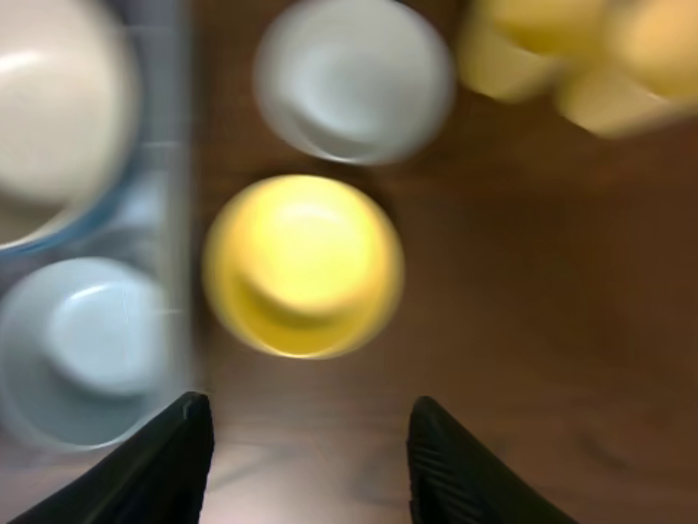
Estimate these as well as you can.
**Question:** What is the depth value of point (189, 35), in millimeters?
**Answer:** ~358 mm

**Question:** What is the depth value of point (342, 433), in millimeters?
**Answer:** ~348 mm

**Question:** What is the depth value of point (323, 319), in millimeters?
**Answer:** ~349 mm

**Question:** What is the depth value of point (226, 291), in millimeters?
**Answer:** ~334 mm

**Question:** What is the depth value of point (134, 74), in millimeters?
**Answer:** ~348 mm

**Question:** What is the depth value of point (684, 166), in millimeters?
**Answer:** ~385 mm

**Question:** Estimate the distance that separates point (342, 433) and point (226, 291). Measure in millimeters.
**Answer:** ~134 mm

